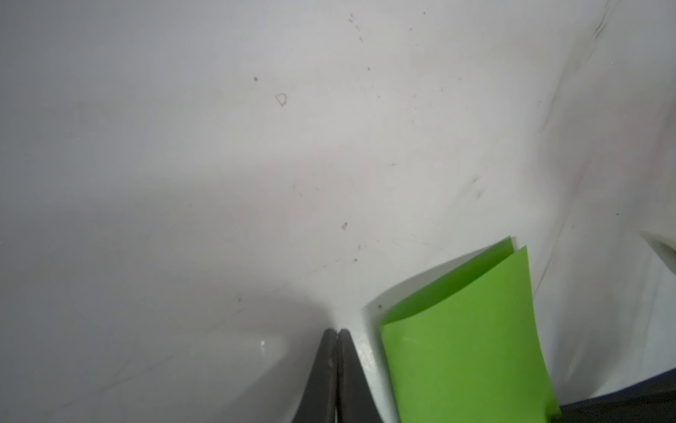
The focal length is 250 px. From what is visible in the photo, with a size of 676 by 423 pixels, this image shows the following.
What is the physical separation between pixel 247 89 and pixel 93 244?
6.5 centimetres

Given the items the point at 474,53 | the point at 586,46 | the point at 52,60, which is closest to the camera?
the point at 52,60

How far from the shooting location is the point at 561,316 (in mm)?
157

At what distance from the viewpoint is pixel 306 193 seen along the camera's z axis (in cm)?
9.6

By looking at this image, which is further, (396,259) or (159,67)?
(396,259)

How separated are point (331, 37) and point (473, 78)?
0.267 ft

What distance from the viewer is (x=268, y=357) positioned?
91mm

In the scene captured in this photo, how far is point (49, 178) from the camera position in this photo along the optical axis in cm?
6.9

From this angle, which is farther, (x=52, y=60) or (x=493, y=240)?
(x=493, y=240)

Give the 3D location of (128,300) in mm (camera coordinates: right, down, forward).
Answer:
(-62, 25, 76)

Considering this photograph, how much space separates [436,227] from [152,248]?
4.39 inches

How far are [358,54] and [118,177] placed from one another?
0.319ft

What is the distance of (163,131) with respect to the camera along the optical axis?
0.079m

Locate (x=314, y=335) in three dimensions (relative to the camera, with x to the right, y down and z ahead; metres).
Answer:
(-0.009, 0.044, 0.098)

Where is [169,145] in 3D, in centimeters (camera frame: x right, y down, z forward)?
(-5.4, -2.0, 8.0)

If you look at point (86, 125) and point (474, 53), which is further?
point (474, 53)

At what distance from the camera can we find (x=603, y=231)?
0.179m

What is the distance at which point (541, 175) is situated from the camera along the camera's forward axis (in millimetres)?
153

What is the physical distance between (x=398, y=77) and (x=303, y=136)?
54 millimetres

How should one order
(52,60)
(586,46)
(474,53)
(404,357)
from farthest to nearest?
1. (586,46)
2. (474,53)
3. (404,357)
4. (52,60)

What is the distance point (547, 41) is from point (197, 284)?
9.31 inches

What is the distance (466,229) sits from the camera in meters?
0.127

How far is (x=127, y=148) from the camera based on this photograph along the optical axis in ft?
0.248
